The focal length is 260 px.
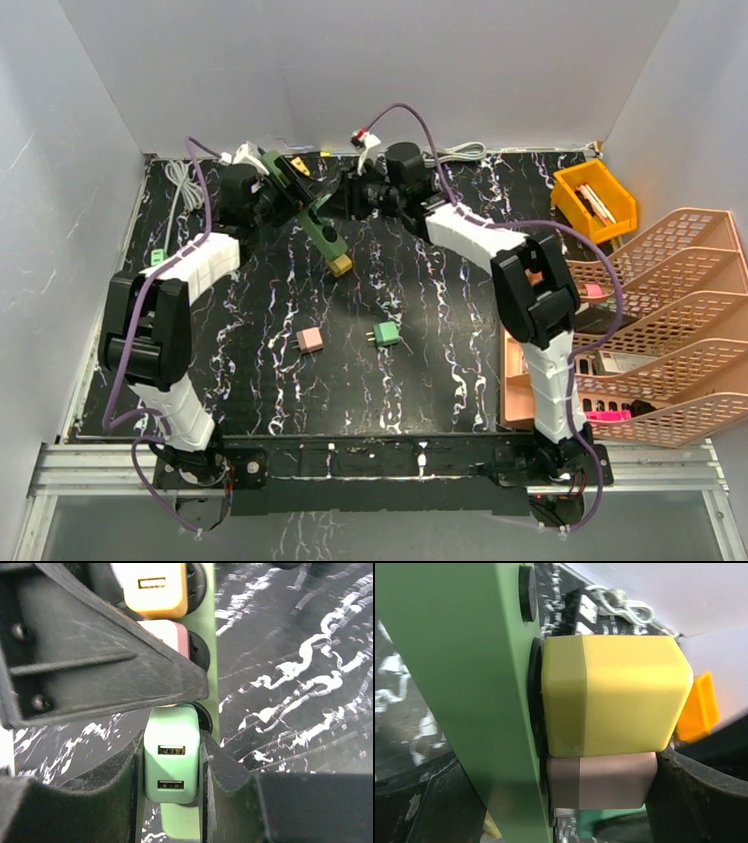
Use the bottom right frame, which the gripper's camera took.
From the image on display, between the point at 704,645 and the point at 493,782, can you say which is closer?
the point at 493,782

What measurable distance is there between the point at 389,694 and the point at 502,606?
21.7 centimetres

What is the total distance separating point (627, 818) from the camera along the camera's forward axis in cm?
15.4

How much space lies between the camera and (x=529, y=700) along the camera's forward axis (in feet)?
0.27

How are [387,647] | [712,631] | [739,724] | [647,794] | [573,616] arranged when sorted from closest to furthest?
[647,794] < [739,724] < [387,647] < [573,616] < [712,631]

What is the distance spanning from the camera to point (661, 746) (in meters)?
0.10

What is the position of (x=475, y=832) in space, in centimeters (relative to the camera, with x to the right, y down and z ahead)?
(-3.8, 5.7, 11.4)

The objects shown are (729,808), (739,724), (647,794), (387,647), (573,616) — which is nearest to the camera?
(729,808)

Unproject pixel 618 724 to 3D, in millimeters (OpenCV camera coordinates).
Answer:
(19, 7, 86)

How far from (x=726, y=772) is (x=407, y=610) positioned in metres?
0.20

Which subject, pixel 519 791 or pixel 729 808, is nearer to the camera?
pixel 729 808

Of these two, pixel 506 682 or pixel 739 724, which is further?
pixel 739 724

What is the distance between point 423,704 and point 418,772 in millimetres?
178

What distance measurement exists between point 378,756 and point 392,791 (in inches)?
7.41

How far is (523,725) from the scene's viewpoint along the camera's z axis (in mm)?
79

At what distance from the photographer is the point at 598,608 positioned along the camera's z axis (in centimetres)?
42.0

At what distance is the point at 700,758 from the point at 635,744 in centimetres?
10.0

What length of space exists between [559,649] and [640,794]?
0.07m

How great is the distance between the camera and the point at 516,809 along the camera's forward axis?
0.11 metres

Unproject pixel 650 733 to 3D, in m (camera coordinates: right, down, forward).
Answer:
(0.032, 0.011, 0.091)

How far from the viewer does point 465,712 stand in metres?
0.08

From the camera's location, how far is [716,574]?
1.607 feet

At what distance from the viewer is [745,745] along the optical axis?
0.535 feet
